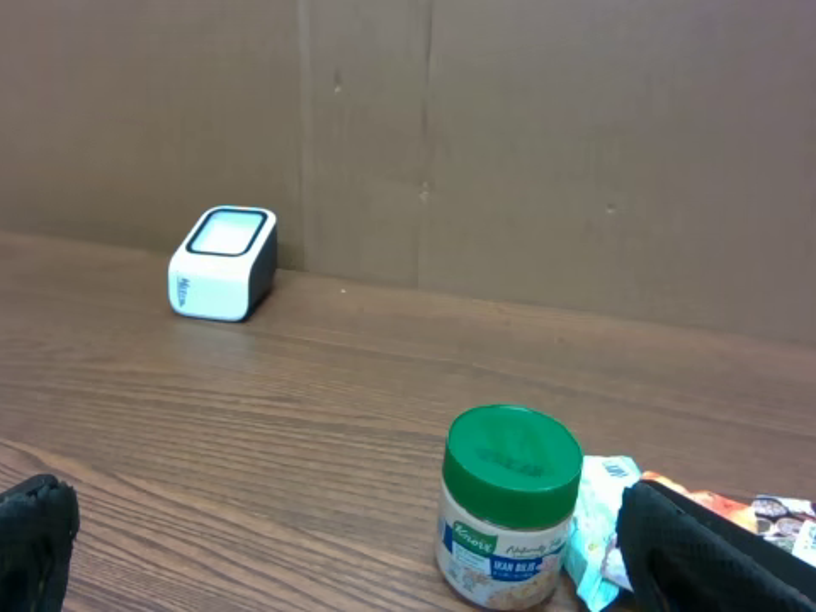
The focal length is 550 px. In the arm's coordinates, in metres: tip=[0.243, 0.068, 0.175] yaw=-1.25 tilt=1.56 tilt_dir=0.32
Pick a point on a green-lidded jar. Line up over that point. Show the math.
Green-lidded jar: pixel (512, 461)
Going straight down, the gripper lands: below the image
Gap right in the image: about 0.071 m
Gap up in the image: about 0.131 m
Image right, in the arm's axes = (cos(yaw), sin(yaw)) = (cos(-1.25), sin(-1.25)) = (0.315, -0.949)
Image up, in the arm's axes = (-sin(yaw), cos(yaw)) = (0.949, 0.315)
Move = gap right * image right + gap up * image up = 0.071 * (0.315, -0.949) + 0.131 * (0.949, 0.315) = (0.147, -0.026) m
Goal = tip + move = (0.243, 0.068) + (0.147, -0.026) = (0.390, 0.042) m
Distance to move = sqrt(0.147^2 + (-0.026)^2) = 0.149 m
Lined up to begin with (within 0.02 m)? 0.149 >= 0.02, so no
